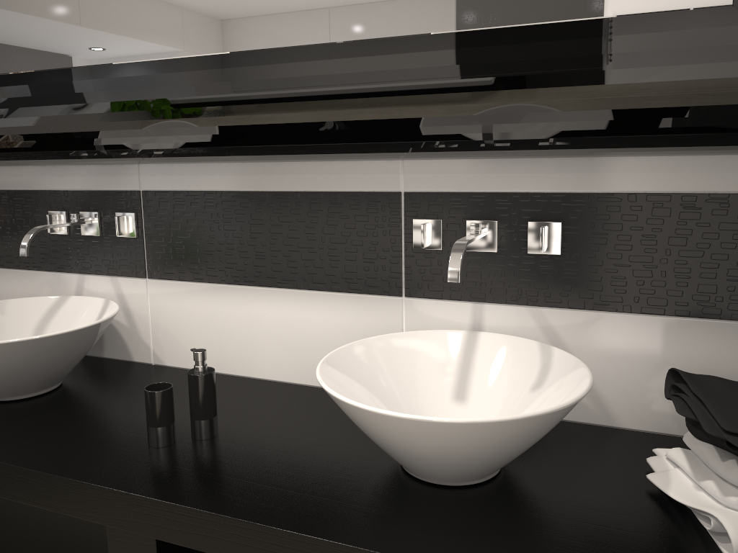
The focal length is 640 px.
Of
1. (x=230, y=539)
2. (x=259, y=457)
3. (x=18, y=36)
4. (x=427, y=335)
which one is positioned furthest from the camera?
(x=18, y=36)

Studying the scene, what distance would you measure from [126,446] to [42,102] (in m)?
0.96

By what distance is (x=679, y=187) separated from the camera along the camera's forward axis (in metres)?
1.40

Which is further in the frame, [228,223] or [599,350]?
[228,223]

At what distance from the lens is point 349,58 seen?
137 cm

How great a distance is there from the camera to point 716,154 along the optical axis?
1.32 metres

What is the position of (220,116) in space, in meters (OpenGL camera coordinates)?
(-0.36, 0.34, -1.55)

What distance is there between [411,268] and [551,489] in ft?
2.11

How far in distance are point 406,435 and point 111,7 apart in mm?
1263

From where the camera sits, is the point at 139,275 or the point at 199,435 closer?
the point at 199,435

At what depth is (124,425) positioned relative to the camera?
1582mm

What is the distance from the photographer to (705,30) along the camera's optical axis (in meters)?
1.11

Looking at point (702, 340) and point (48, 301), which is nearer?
point (702, 340)

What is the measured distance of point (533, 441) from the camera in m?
1.18

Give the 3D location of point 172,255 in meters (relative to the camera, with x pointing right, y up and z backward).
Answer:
(-0.60, 0.00, -1.96)

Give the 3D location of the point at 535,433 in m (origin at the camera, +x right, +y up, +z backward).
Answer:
(0.30, -0.32, -1.14)

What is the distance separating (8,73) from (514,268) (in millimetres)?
1466

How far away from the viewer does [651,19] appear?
3.75 feet

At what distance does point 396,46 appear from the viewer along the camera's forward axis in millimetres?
1330

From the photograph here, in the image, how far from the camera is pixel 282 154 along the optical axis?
1.62m

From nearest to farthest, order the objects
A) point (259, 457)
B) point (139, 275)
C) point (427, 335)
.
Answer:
point (259, 457)
point (427, 335)
point (139, 275)

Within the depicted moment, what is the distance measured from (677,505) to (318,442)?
0.75 metres

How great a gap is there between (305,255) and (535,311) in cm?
64
